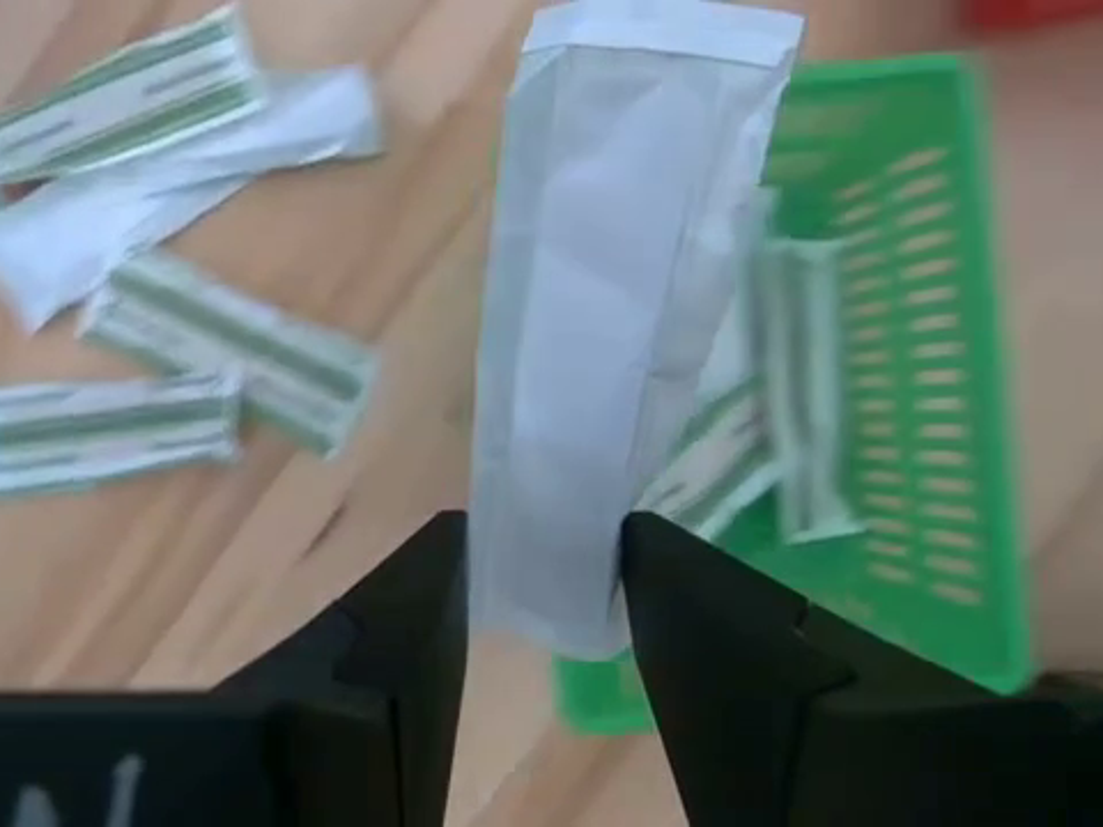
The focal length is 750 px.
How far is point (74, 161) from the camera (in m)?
0.216
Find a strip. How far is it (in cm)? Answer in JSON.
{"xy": [605, 322], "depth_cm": 9.8}
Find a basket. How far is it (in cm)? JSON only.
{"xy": [904, 345], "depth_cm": 19.9}
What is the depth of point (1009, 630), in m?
0.173
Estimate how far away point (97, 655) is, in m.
0.228
